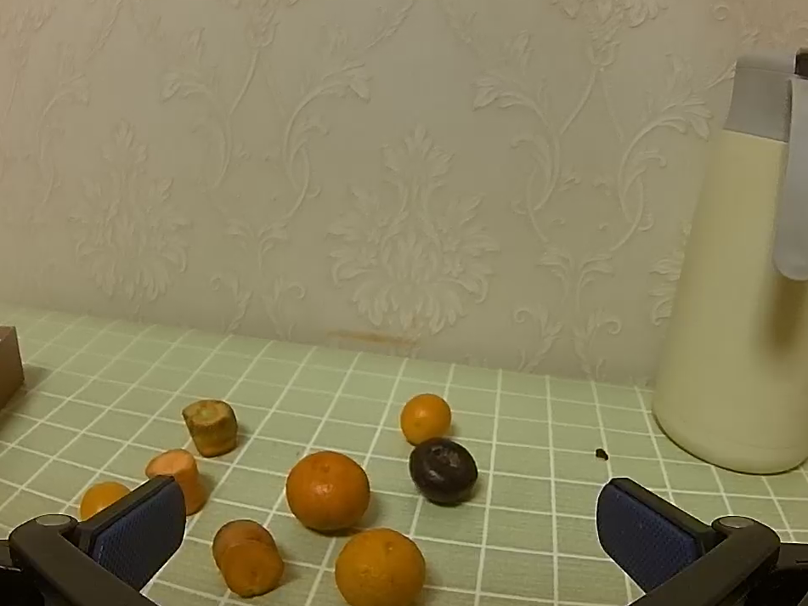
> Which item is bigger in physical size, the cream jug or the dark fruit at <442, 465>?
cream jug
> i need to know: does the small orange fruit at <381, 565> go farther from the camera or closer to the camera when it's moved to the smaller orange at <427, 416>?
farther
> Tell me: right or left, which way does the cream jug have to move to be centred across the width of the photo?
left
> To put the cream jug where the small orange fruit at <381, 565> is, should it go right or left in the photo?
left
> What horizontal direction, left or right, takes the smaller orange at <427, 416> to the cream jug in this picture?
right
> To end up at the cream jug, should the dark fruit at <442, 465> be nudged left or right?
right
